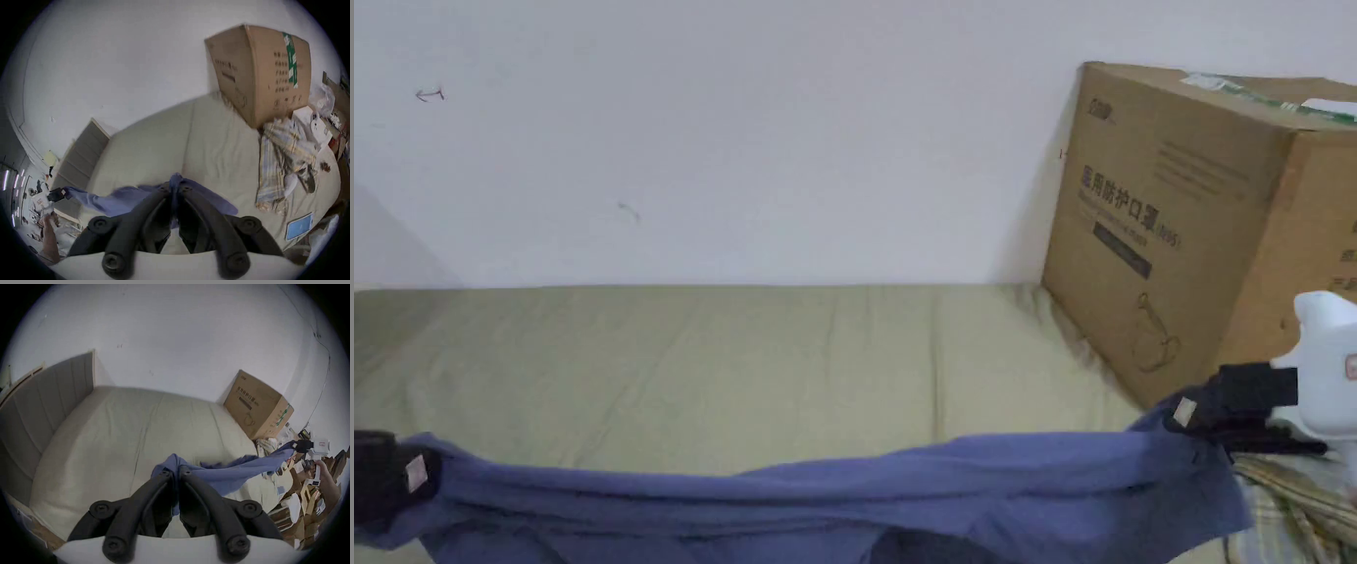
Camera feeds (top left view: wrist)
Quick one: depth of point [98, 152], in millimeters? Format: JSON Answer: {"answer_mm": 1050}
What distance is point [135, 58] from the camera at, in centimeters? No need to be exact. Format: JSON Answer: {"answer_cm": 69}
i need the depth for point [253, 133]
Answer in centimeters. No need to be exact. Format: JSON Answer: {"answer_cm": 44}
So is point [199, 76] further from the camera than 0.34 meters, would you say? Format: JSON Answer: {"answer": true}
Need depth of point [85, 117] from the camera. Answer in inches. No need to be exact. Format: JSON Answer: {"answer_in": 43}
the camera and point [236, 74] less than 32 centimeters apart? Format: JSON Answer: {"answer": false}
